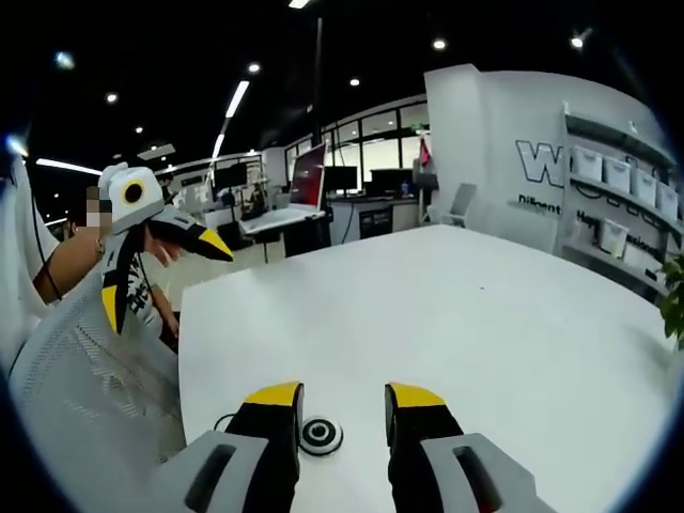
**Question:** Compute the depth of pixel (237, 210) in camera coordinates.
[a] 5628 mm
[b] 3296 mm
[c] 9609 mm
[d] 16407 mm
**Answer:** [b]

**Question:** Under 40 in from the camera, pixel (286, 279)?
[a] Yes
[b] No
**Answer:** [a]

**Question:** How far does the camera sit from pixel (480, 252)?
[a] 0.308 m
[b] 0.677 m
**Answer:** [b]

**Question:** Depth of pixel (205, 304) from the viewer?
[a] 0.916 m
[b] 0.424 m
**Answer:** [b]

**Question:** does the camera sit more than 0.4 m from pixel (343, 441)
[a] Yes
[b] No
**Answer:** [b]

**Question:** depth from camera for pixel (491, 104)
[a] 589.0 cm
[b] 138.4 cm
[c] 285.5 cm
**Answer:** [b]

